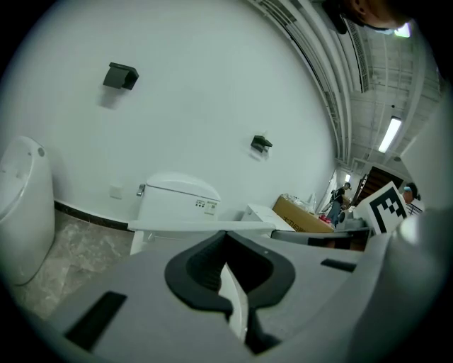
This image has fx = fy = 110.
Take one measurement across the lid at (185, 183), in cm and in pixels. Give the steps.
True size ≈ 31.9 cm
Edges: (150, 176), (216, 190)
Size in the image = √((216 − 150)² + (190 − 176)²) = 67 px
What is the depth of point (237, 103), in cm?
72.8
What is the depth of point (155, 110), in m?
0.514
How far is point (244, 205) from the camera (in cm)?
115.0
